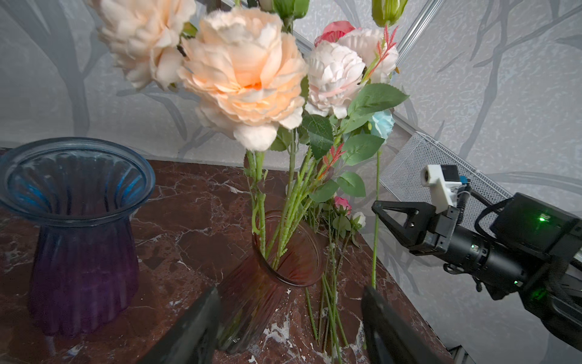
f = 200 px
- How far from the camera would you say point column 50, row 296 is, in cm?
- 21.3 centimetres
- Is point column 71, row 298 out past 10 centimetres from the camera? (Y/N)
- Y
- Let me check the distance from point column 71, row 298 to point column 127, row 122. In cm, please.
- 38.9 centimetres
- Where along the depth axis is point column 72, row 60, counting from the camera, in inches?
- 14.6 inches
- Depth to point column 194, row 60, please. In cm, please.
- 10.3 centimetres
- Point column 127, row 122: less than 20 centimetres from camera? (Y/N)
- N
